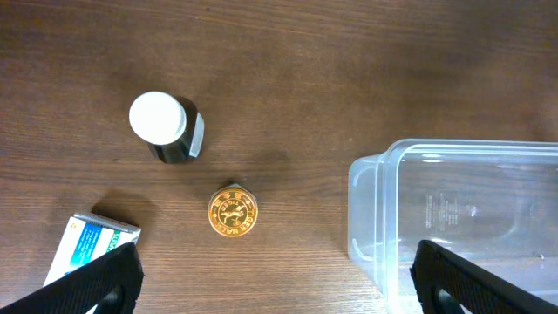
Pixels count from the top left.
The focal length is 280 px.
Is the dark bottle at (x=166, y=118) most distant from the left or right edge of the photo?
right
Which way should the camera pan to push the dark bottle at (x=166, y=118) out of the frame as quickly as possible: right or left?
right
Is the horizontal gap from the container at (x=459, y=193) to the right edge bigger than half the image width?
no
